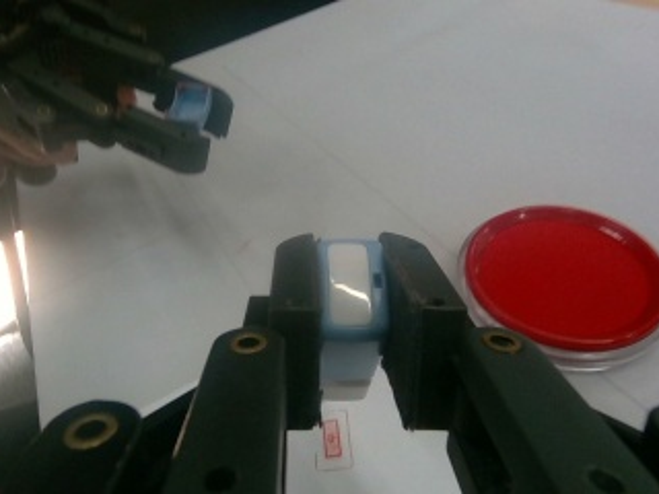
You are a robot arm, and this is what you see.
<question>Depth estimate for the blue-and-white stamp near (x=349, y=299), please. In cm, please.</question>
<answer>8.7 centimeters</answer>
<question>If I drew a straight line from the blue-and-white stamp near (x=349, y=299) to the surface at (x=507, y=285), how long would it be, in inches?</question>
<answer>4.9 inches</answer>
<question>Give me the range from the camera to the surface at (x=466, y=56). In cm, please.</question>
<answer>35.9 centimeters</answer>
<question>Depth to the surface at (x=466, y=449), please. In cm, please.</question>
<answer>7.0 centimeters</answer>
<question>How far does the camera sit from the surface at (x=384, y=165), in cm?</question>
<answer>27.7 centimeters</answer>
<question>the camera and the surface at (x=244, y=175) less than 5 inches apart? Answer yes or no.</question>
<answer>No</answer>
